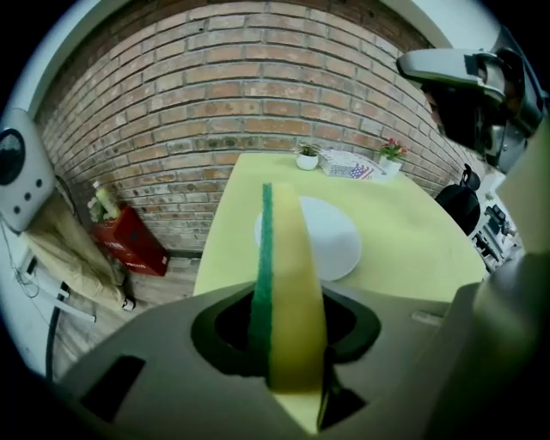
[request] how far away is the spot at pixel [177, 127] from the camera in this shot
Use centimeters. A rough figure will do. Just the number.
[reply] 33
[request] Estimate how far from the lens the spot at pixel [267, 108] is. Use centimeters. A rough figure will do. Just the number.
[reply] 35
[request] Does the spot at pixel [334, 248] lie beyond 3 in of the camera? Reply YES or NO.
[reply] YES
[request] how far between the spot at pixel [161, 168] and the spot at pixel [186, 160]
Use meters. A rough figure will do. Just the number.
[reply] 0.14
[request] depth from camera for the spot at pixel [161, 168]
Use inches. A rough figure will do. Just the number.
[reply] 17
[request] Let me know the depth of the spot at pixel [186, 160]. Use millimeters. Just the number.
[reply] 425
